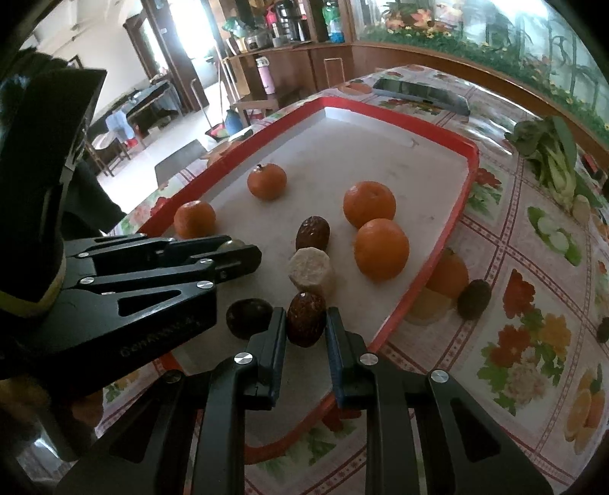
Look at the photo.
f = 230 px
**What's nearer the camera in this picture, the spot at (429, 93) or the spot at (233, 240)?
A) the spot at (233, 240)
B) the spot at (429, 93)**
A) the spot at (233, 240)

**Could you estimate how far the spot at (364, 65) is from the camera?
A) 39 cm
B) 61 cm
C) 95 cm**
C) 95 cm

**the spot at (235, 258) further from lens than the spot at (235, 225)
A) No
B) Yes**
A) No

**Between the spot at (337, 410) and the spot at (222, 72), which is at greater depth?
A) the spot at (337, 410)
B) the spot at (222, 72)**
B) the spot at (222, 72)

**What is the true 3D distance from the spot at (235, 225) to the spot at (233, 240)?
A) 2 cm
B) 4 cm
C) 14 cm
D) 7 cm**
B) 4 cm

